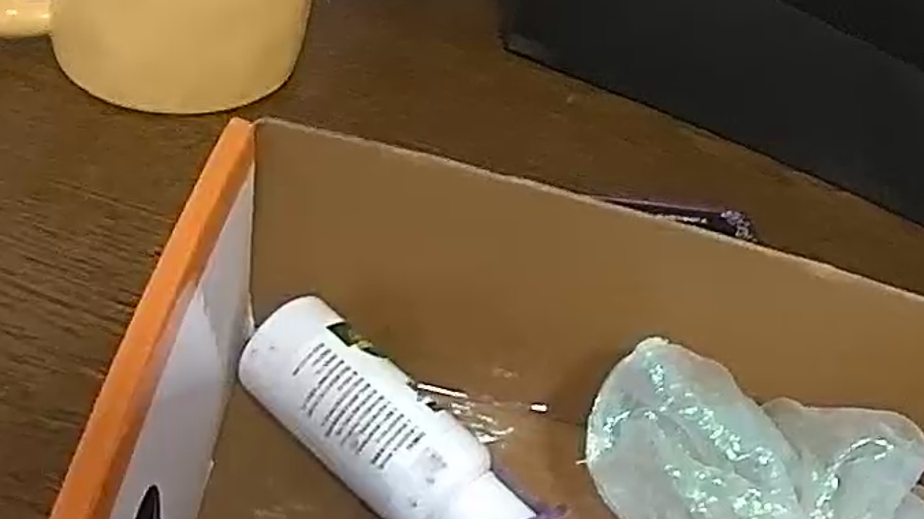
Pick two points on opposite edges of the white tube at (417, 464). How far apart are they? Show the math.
Actual size ≈ 2.9 cm
Endpoints: (374, 513), (458, 420)
Size in pixels = √((458 - 374)² + (513 - 420)²) = 125 px
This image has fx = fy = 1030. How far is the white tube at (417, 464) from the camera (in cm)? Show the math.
Depth = focal length · actual size / size in pixels = 1030 · 2.9 / 125 = 23.9 cm
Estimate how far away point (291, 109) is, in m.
0.348
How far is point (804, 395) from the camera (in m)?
0.273
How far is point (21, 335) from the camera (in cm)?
24.7
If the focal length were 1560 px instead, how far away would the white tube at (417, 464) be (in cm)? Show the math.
Depth = focal length · actual size / size in pixels = 1560 · 2.9 / 125 = 36.2 cm
